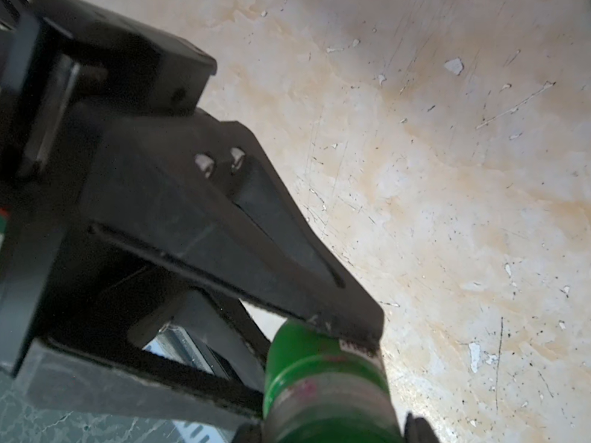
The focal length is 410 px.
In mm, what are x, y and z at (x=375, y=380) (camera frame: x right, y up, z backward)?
(19, -35, -95)

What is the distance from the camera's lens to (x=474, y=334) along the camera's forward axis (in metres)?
0.30

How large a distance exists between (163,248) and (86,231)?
22mm

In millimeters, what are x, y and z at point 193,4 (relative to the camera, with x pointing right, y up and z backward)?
(-94, 190, -386)

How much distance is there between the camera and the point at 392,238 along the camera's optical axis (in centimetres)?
32.0

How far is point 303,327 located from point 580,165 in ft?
0.84

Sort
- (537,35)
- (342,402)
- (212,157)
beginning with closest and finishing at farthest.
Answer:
(342,402) → (212,157) → (537,35)

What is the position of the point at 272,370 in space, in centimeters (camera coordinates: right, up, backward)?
(-0.6, -3.6, -10.6)

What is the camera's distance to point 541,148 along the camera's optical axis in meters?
0.27

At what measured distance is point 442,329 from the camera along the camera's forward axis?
30.7cm

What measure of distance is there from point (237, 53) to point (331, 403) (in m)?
0.34

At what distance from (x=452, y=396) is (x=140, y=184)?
0.30 metres

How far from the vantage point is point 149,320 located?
128mm

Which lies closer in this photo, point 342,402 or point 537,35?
point 342,402

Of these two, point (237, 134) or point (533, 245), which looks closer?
point (237, 134)

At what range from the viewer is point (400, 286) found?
0.32 meters

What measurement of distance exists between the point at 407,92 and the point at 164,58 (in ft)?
0.80

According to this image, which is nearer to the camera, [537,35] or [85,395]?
[85,395]

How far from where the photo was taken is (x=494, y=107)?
28.5cm

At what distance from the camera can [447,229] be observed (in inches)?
11.91

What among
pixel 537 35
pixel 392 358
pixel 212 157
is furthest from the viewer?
pixel 392 358

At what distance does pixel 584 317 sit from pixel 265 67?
1.012 ft

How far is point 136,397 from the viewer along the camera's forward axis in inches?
4.21
